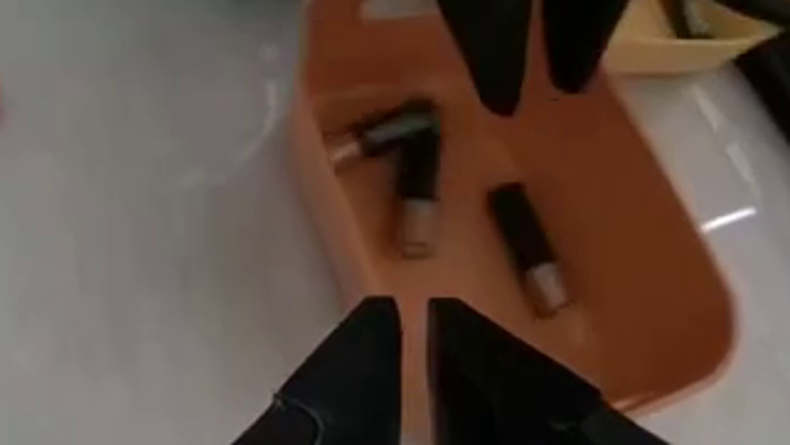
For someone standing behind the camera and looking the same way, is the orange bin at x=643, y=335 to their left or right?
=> Right
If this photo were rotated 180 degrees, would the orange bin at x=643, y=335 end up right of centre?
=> No
